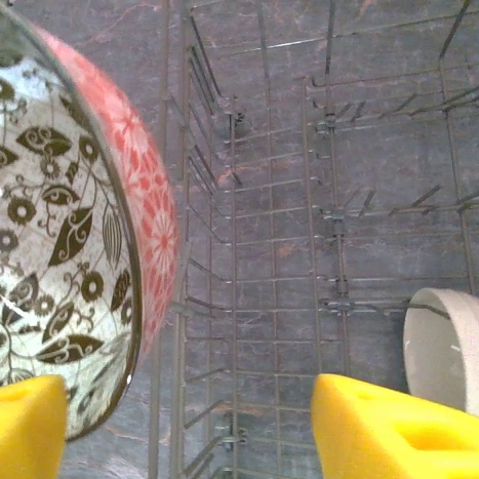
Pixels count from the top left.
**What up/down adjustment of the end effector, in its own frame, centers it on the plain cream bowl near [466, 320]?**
For the arm to point straight at the plain cream bowl near [466, 320], its up/down shift in gripper coordinates is 8.9 centimeters down.

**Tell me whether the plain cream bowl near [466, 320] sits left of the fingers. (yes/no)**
No.

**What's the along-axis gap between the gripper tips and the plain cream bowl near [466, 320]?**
The forward offset of the plain cream bowl near [466, 320] from the gripper's fingertips along the gripper's axis is 14.6 centimeters.

